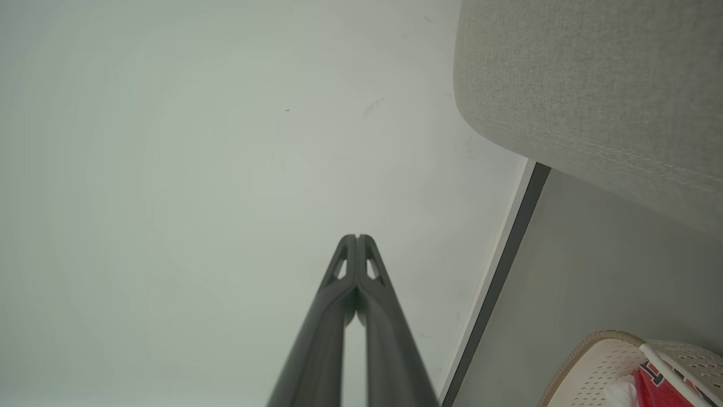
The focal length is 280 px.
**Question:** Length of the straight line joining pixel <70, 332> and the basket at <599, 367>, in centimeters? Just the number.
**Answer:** 113.8

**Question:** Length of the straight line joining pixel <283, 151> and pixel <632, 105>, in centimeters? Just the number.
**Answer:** 50.8

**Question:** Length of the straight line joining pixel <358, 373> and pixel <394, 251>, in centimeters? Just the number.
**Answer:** 46.8

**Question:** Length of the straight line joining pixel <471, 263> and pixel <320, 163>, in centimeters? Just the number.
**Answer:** 45.5

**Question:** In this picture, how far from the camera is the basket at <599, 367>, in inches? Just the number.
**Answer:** 13.9

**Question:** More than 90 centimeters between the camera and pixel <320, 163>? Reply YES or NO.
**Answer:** NO

